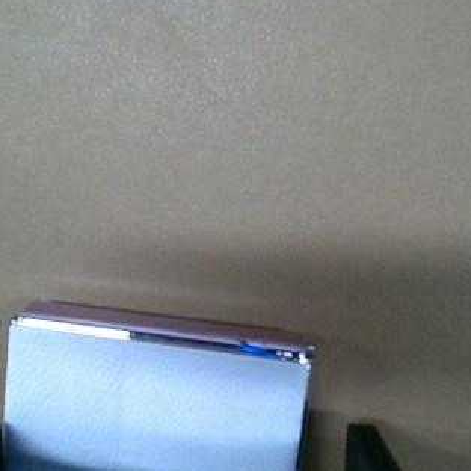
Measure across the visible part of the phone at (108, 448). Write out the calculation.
Real size ≈ 7.1 cm
Endpoints: (4, 442), (298, 461)
Size in the image = √((298 − 4)² + (461 − 442)²) = 295 px
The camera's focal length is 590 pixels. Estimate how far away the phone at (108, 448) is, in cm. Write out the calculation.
Distance = focal length × real size ÷ size in the image = 590 × 7.1 ÷ 295 = 14.2 cm
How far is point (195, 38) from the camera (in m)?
0.146
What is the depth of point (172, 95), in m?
0.148
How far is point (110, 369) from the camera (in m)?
0.139
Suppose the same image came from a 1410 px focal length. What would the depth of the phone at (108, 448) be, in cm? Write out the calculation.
Distance = focal length × real size ÷ size in the image = 1410 × 7.1 ÷ 295 = 33.9 cm
